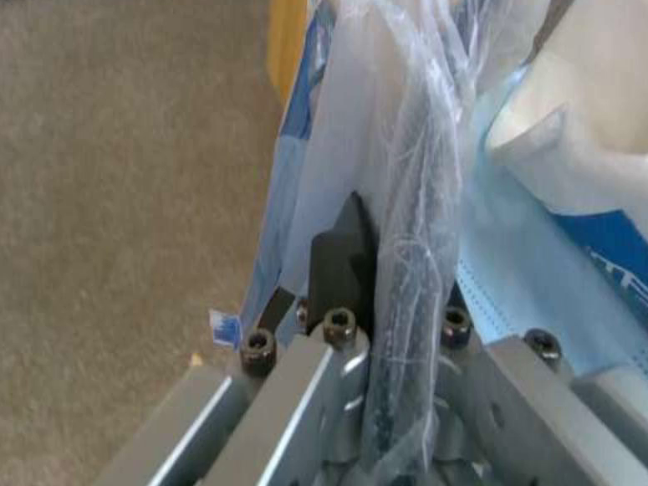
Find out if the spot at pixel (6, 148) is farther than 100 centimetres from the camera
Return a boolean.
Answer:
false
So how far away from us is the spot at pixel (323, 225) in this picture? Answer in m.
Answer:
The depth of the spot at pixel (323, 225) is 0.154 metres.
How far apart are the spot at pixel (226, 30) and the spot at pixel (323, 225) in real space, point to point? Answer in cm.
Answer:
In the real scene, the spot at pixel (226, 30) and the spot at pixel (323, 225) are separated by 66.4 centimetres, point to point.
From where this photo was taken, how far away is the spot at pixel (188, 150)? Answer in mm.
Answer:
From where the picture was taken, the spot at pixel (188, 150) is about 605 millimetres away.
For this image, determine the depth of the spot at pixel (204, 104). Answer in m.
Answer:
Along the camera's viewing axis, the spot at pixel (204, 104) is 0.648 metres out.
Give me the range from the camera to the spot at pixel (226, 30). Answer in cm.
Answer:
The camera sees the spot at pixel (226, 30) at a depth of 72.9 centimetres.
